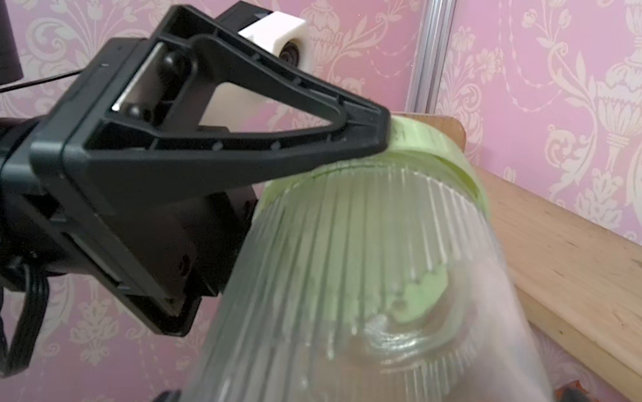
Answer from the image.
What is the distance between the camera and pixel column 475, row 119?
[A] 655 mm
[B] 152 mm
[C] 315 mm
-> [A] 655 mm
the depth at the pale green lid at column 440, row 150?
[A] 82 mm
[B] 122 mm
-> [B] 122 mm
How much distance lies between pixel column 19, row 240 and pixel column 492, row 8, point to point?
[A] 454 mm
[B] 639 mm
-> [B] 639 mm
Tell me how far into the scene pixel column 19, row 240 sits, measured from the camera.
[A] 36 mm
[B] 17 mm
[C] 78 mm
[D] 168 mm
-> [D] 168 mm
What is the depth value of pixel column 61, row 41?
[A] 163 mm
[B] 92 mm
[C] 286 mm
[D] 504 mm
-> [D] 504 mm
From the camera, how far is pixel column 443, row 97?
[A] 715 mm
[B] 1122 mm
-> [A] 715 mm
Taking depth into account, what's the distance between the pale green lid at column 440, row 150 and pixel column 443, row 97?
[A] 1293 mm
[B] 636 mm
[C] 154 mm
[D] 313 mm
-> [B] 636 mm
